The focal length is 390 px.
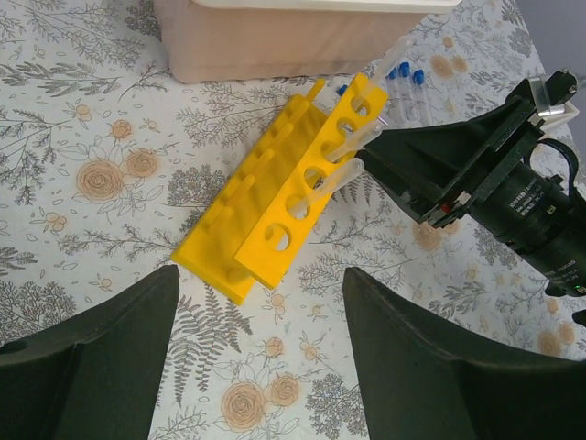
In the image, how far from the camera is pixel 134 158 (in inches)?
14.31

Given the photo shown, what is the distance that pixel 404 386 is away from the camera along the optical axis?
8.9cm

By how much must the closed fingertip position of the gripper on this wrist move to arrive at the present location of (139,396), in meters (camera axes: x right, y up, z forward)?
(-0.030, -0.028, -0.045)

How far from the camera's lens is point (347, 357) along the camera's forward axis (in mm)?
396

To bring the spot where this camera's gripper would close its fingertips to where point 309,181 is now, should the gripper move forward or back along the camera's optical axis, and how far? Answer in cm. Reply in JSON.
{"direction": "forward", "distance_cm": 18.5}

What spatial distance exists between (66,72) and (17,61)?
41 millimetres

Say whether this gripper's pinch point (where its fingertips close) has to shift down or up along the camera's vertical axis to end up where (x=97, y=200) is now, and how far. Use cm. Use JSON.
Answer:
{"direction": "up", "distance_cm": 3.8}

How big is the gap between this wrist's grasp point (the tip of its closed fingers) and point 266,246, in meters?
0.145

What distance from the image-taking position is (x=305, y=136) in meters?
0.429

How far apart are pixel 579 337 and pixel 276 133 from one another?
48.5cm

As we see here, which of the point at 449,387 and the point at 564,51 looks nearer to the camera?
the point at 449,387

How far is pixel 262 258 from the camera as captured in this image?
11.37 inches

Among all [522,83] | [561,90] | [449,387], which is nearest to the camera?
[449,387]

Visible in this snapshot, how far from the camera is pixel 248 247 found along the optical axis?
0.287 meters

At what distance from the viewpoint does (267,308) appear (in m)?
0.377

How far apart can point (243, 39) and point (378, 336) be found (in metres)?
0.315

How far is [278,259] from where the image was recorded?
0.294m

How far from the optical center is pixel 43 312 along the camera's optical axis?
0.298 meters

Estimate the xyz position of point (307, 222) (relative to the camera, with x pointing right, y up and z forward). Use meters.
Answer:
(0.011, -0.002, 0.314)

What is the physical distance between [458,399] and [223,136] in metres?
0.377

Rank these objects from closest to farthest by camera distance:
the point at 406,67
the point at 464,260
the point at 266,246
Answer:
the point at 266,246
the point at 464,260
the point at 406,67

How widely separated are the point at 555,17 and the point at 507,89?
8.85 inches

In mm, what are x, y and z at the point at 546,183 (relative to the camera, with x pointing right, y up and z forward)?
(193, 28, 312)

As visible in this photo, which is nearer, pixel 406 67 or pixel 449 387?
pixel 449 387

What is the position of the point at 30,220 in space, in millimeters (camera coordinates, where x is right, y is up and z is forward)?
(-219, 0, 312)

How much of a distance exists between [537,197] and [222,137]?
285 millimetres

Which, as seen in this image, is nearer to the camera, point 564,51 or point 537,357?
point 537,357
